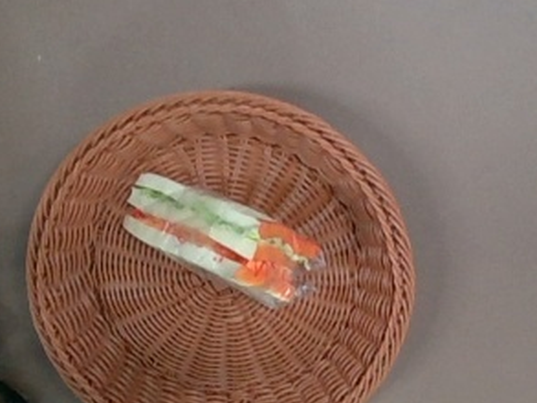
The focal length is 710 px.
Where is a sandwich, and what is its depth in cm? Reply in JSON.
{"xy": [220, 235], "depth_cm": 52.4}
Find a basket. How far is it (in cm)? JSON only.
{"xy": [103, 336], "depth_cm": 57.2}
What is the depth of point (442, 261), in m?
0.581
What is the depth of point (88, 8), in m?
0.544
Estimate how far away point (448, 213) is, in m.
0.572
